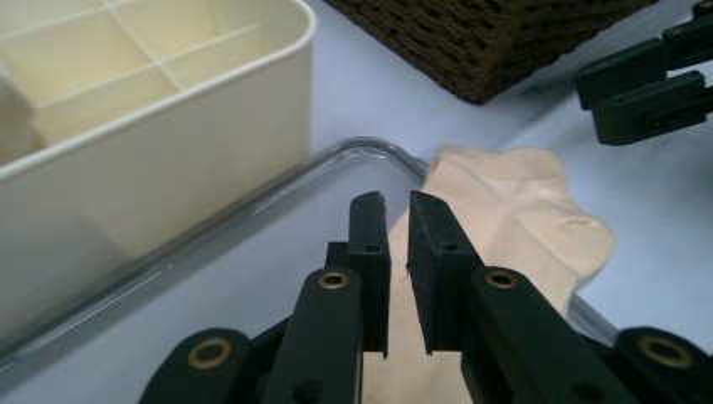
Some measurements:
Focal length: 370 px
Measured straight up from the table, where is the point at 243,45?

It's 4.0 cm up.

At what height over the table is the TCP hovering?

The drop is 6.4 cm.

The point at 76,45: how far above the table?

It's 3.6 cm up.

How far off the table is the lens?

The camera is at 16.1 cm.

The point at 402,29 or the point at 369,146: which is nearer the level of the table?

It's the point at 369,146.

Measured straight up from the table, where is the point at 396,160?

Its height is 0.0 cm.

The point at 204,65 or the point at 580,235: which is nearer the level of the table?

The point at 580,235 is lower.

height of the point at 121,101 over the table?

It's 3.8 cm up.

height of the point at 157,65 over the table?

It's 4.9 cm up.

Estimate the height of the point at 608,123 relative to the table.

It's 4.8 cm up.

